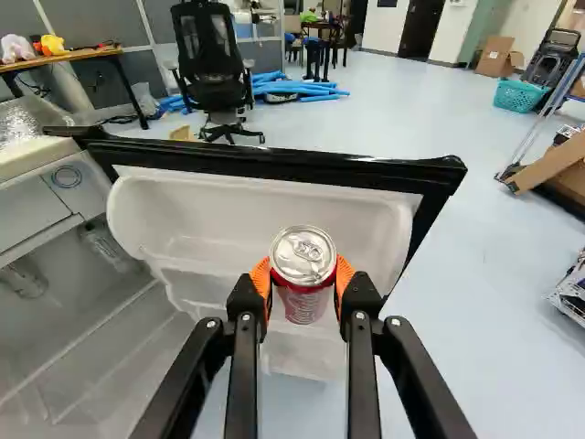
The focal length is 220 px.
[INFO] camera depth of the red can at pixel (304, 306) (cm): 20
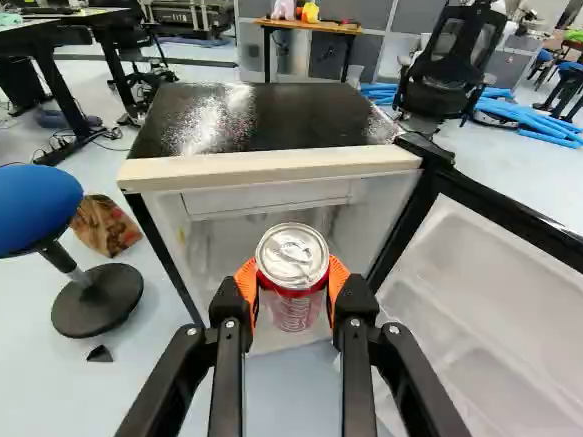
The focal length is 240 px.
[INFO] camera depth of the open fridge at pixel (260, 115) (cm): 47
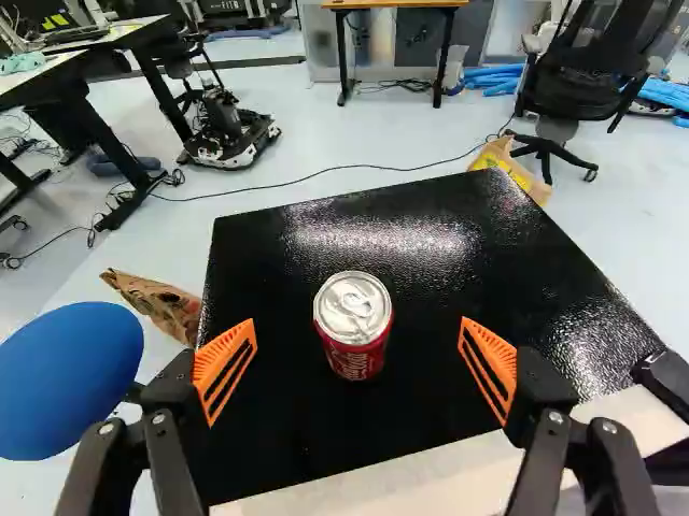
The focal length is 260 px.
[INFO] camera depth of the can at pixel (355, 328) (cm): 17
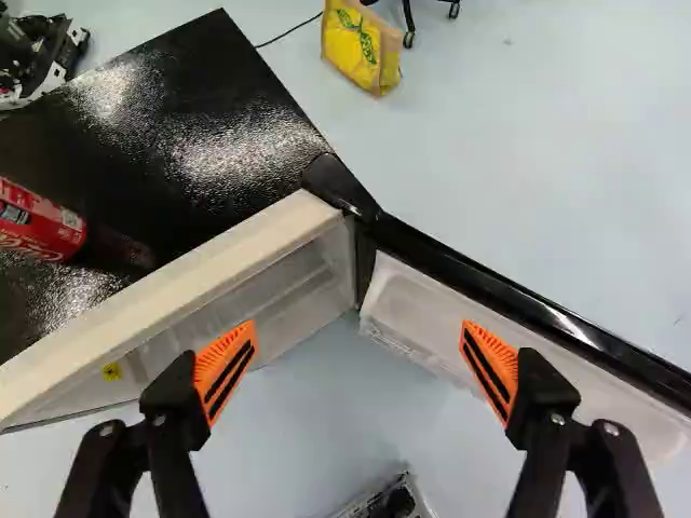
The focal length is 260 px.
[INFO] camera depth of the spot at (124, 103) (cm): 33
